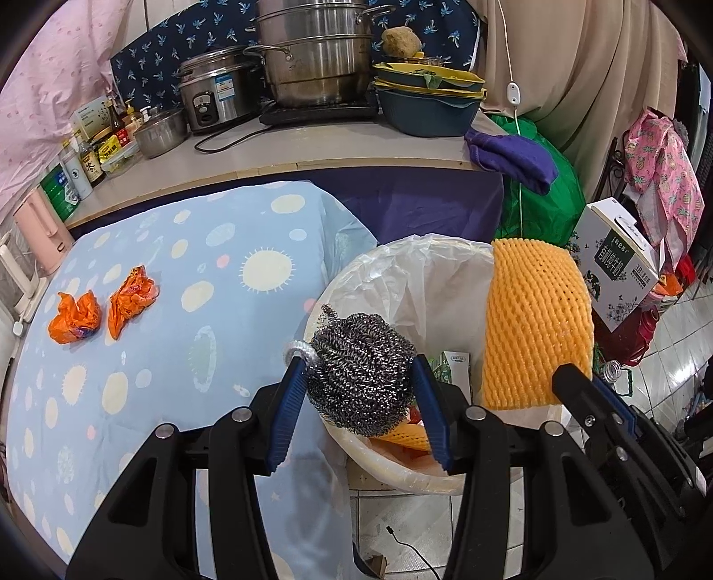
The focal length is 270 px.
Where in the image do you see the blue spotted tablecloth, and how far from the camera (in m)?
[192,321], 0.264 m

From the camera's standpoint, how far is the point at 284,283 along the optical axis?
0.299 meters

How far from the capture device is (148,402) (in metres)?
0.202

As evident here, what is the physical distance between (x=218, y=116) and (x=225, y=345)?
0.691 m

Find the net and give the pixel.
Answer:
(537, 321)

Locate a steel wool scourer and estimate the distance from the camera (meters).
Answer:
(363, 377), 0.109 meters

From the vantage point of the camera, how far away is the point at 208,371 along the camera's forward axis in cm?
23.0

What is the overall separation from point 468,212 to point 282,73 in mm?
549

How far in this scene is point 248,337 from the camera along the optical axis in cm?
25.5

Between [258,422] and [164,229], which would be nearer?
[258,422]

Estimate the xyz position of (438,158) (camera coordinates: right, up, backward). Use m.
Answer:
(0.138, 0.222, -0.415)

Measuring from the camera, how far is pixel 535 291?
0.140 metres

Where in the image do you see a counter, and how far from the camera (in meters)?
[311, 151], 0.447 meters

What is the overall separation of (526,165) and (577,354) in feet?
1.307

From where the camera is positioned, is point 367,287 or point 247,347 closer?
point 247,347

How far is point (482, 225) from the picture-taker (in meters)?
0.630

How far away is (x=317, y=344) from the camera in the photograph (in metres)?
0.121

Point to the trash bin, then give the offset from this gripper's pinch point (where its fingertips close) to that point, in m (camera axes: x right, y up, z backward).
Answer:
[401, 263], offset (0.048, 0.062, -0.164)

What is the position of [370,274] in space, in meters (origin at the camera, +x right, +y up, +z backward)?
(0.014, 0.015, -0.284)

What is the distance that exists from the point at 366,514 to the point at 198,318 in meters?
0.810

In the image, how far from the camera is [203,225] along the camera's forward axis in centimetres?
36.8

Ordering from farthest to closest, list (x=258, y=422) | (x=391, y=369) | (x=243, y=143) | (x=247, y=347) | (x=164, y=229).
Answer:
(x=243, y=143)
(x=164, y=229)
(x=247, y=347)
(x=391, y=369)
(x=258, y=422)
